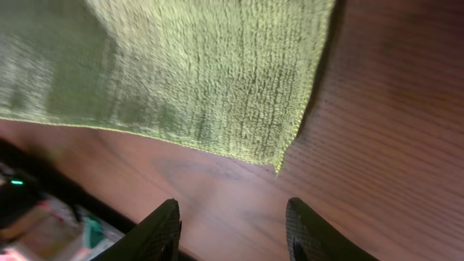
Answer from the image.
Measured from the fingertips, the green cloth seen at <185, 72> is 10.1 cm away.
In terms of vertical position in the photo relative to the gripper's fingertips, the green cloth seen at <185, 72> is further up.
